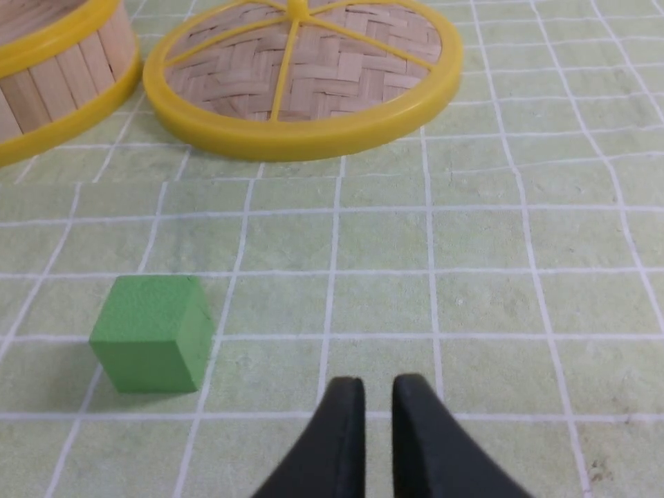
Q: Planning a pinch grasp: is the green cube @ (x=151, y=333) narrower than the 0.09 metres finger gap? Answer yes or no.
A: Yes.
